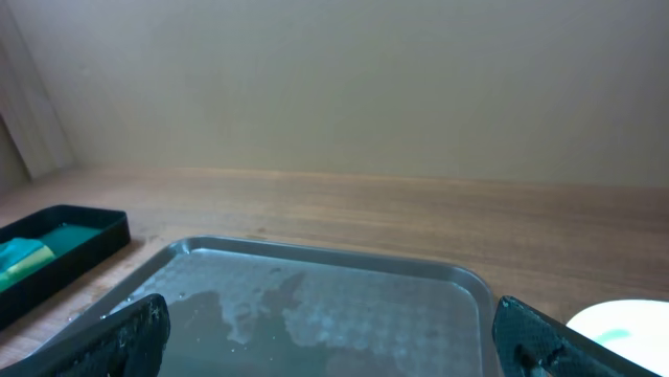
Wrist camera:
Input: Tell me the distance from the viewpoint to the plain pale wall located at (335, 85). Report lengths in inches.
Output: Around 24 in.
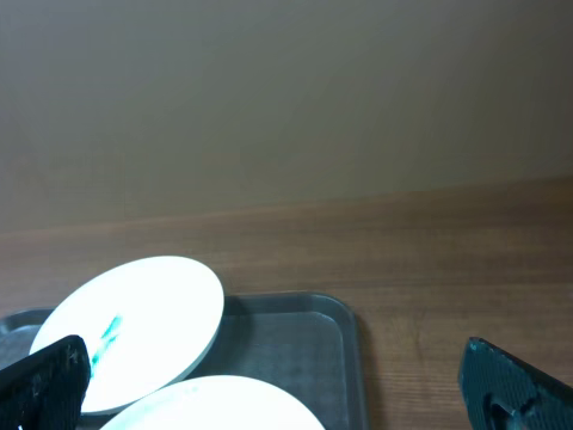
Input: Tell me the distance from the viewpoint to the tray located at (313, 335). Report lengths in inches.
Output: Around 14 in.
